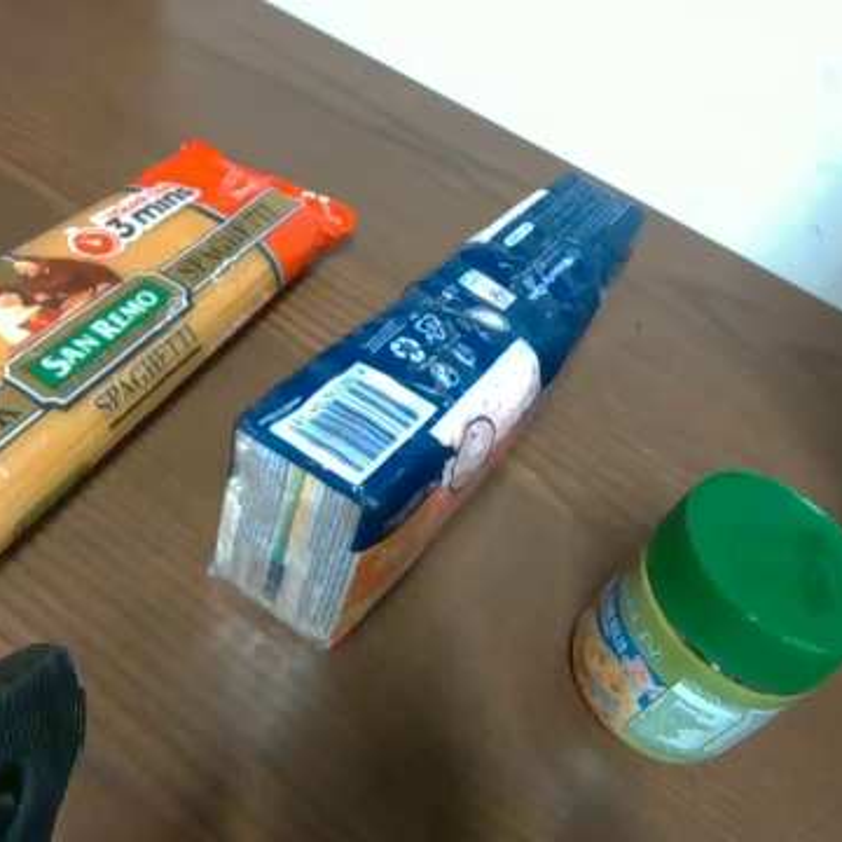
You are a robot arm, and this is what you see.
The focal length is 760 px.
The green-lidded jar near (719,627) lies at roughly 21.5 cm from the camera.
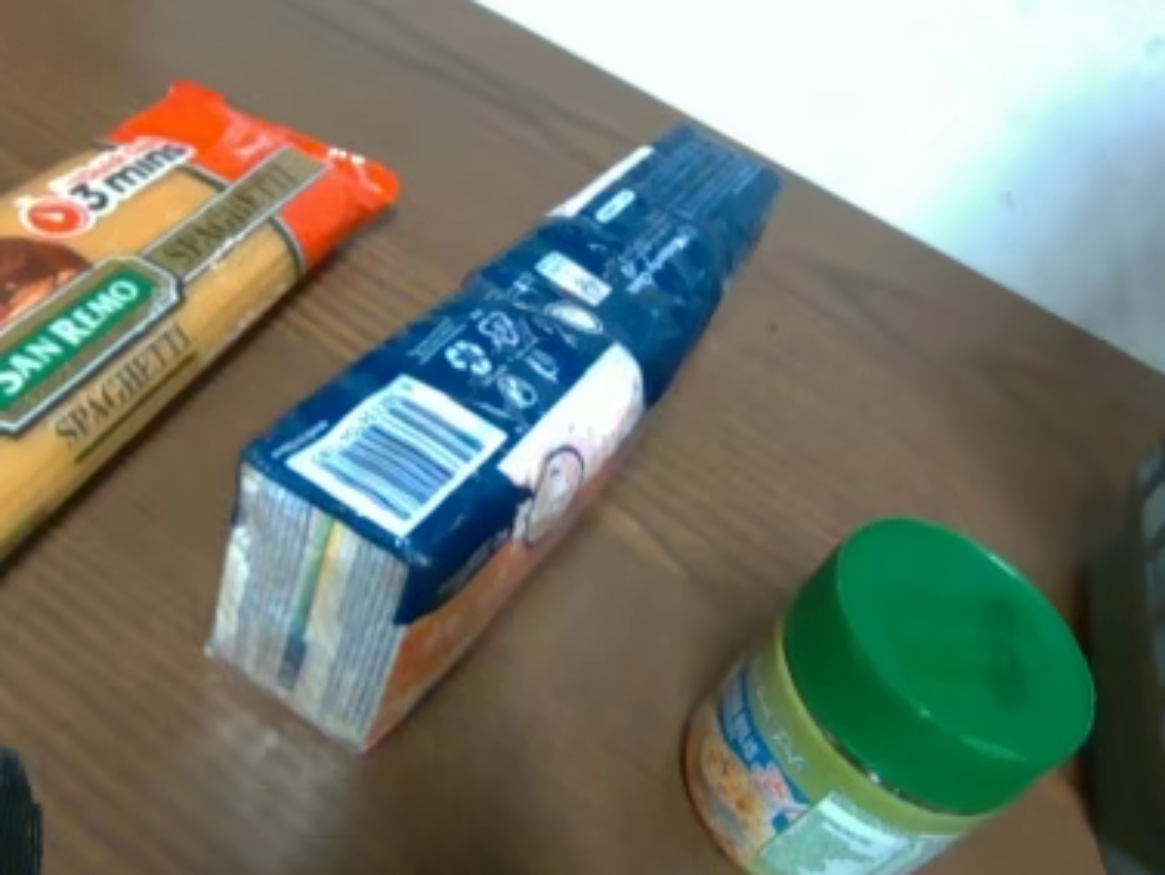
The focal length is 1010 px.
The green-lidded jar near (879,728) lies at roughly 21.5 cm from the camera.
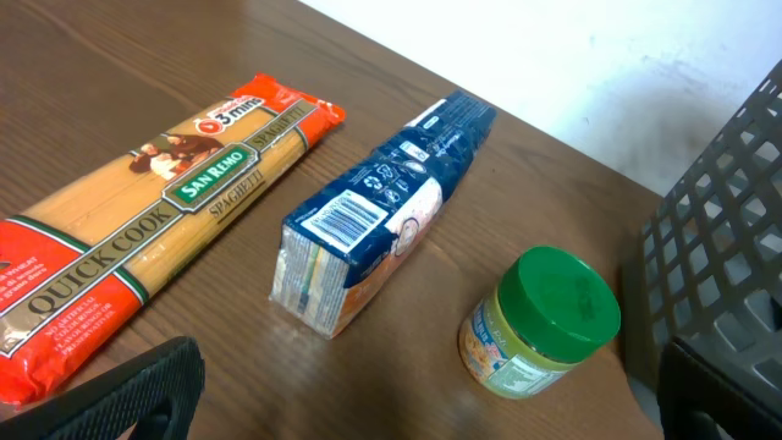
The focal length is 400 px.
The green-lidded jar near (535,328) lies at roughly 21.5 cm from the camera.
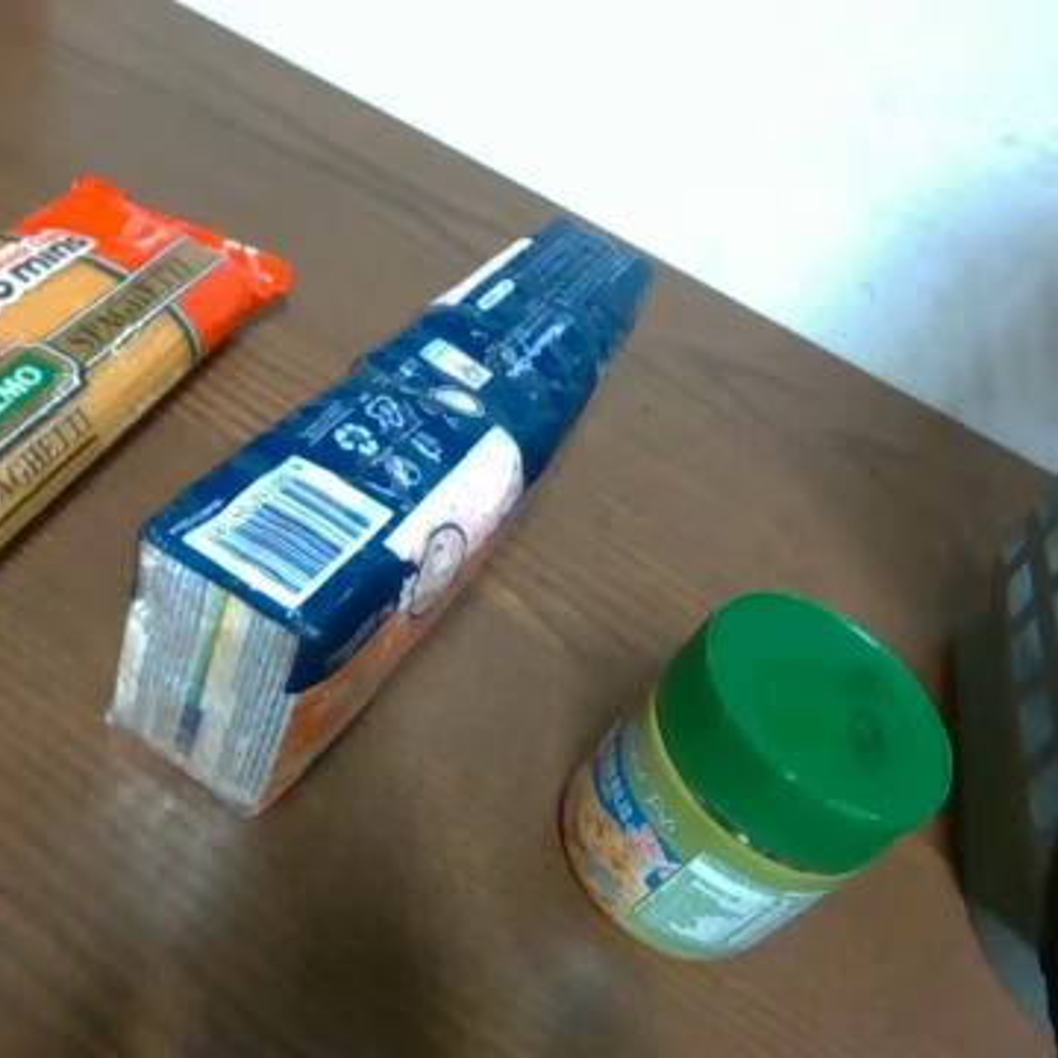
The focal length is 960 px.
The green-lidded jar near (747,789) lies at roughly 21.5 cm from the camera.
